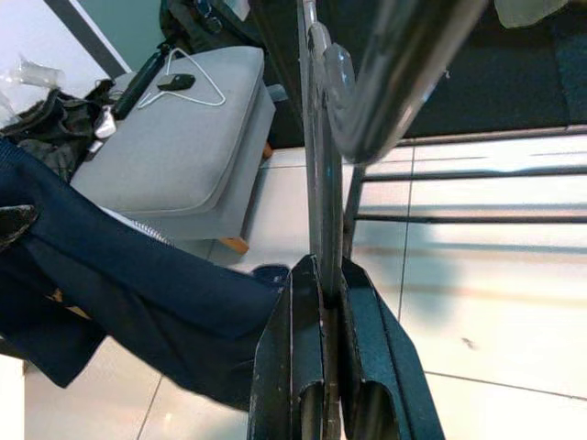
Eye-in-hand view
The range from the camera to the spot at (130, 158) is 83.6 centimeters.
The spot at (152, 102) and the spot at (255, 76) are 27.3 centimeters apart.
Between the spot at (448, 326) and the spot at (255, 76), the one lying at greater depth is the spot at (255, 76).
In the real scene, the spot at (448, 326) and the spot at (122, 197) are separated by 72.1 centimeters, point to point.
By my estimate, the spot at (152, 102) is 93.9 centimeters from the camera.
The real-world distance between the spot at (130, 158) and the spot at (130, 299) is approximately 70.1 centimeters.
